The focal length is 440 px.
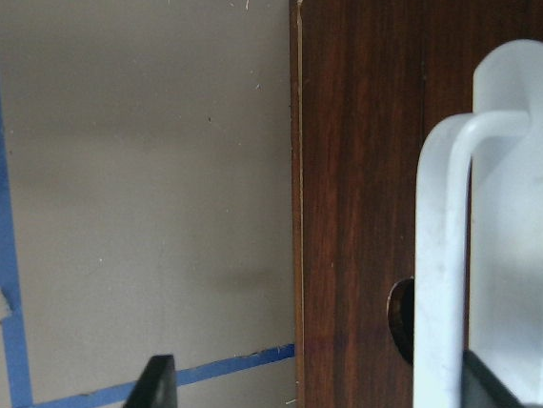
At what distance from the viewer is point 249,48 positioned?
0.261 meters

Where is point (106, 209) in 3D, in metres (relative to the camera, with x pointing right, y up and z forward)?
(-0.089, -0.003, 0.238)

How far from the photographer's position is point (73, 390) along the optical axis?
0.242m

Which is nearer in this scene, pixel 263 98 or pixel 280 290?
pixel 263 98

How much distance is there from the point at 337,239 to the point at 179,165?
9.8 centimetres

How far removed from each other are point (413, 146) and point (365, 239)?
0.056m

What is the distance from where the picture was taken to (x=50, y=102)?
0.724ft

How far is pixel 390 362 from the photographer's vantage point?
0.208 metres

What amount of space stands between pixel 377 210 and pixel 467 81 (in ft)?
0.236

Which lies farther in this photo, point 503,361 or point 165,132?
point 165,132

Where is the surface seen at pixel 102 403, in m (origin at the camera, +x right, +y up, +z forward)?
(-0.094, -0.111, 0.249)

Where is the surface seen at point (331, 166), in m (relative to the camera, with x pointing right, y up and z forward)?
(0.032, 0.020, 0.238)

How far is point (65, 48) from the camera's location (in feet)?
0.723

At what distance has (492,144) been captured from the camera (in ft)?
0.451

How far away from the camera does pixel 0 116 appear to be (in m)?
0.213

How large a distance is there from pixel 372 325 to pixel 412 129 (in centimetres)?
9.8

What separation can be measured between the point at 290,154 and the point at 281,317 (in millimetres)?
107

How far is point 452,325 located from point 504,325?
0.024 metres

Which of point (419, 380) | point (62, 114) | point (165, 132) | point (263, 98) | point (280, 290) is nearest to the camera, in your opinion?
point (419, 380)

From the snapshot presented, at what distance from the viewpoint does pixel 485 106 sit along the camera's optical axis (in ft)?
0.456

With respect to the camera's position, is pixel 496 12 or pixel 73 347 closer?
pixel 496 12

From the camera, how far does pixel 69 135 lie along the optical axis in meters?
0.226

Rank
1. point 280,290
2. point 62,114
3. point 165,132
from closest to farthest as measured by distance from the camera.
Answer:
point 62,114 → point 165,132 → point 280,290
